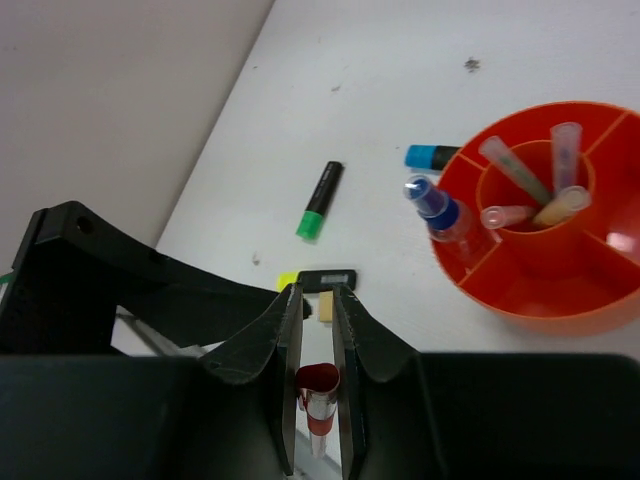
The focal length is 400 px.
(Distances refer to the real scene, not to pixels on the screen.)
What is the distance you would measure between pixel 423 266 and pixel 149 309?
0.27m

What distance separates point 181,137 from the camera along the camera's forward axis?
73.4cm

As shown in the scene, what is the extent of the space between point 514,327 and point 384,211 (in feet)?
0.59

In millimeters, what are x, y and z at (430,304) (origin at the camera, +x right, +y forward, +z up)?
(106, 366, -61)

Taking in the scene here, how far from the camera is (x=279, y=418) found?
78 mm

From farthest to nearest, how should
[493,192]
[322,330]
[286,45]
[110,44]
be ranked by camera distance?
1. [286,45]
2. [110,44]
3. [322,330]
4. [493,192]

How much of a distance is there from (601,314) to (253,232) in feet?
1.42

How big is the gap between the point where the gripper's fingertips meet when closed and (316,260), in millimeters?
324

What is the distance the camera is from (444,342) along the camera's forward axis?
345mm

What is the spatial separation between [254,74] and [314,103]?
0.21 meters

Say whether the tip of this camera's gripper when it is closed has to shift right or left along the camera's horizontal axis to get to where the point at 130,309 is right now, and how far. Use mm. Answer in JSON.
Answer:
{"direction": "left", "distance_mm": 85}

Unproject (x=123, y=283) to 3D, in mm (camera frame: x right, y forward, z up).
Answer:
(-81, 164, -19)

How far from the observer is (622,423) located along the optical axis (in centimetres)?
3.0

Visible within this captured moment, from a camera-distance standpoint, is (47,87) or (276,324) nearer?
(276,324)

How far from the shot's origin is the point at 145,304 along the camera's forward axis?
0.18m

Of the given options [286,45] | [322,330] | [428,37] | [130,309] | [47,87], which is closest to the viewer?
[130,309]

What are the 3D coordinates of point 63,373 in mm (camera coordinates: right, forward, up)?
(-22, 33, -12)

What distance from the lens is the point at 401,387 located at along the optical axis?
41mm

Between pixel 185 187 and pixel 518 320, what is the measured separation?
2.110 feet

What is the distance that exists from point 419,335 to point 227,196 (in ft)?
1.32

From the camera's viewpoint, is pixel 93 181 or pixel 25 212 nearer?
pixel 25 212

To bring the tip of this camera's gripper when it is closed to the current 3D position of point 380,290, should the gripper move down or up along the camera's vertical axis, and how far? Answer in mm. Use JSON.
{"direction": "down", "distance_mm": 33}

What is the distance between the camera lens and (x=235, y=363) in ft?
0.25

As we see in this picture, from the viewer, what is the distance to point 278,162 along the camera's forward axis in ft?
1.93

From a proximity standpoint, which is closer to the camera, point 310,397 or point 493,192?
point 310,397

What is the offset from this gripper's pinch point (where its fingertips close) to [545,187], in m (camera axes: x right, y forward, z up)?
(0.146, 0.100, 0.053)

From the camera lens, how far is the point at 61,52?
1.881 feet
